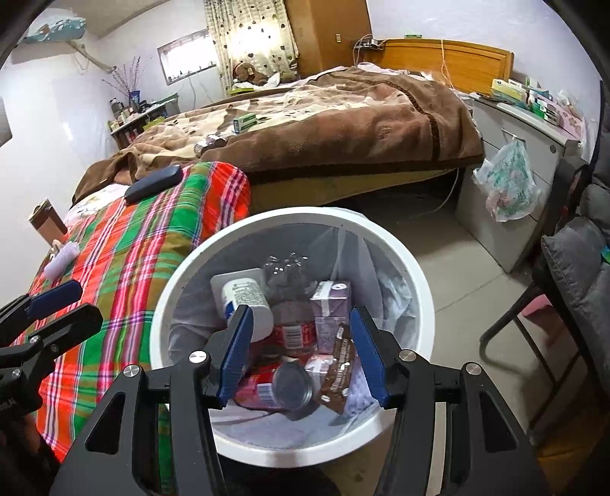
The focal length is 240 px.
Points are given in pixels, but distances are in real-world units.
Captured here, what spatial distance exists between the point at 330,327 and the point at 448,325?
579mm

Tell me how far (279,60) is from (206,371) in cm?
280.0

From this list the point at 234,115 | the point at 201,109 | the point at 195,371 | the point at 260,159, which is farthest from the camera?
the point at 201,109

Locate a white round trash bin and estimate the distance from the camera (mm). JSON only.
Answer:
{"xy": [421, 282], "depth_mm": 162}

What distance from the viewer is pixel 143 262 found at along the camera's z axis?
24.4 centimetres

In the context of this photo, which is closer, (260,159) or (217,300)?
(217,300)

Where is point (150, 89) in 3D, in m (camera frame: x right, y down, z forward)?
(-1.661, -1.833, 1.743)

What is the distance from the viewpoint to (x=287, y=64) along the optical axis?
1919 mm

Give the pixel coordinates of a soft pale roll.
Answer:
(61, 261)

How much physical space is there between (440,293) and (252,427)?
726 millimetres

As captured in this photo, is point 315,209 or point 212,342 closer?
point 212,342

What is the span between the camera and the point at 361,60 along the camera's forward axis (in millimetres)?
1395

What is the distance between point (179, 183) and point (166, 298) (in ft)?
0.923

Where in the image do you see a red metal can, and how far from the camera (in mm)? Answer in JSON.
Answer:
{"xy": [292, 385], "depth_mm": 202}

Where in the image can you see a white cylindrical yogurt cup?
[248, 301]

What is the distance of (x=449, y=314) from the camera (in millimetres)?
613

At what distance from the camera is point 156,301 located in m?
0.201

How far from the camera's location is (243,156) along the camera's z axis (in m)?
0.590

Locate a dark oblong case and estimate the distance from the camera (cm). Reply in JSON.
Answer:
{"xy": [154, 183], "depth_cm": 38.2}

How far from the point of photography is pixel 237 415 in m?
0.170

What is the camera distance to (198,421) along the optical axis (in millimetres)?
47

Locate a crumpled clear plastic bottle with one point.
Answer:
[284, 273]

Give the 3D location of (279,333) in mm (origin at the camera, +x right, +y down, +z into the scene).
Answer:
(-21, 85, 241)
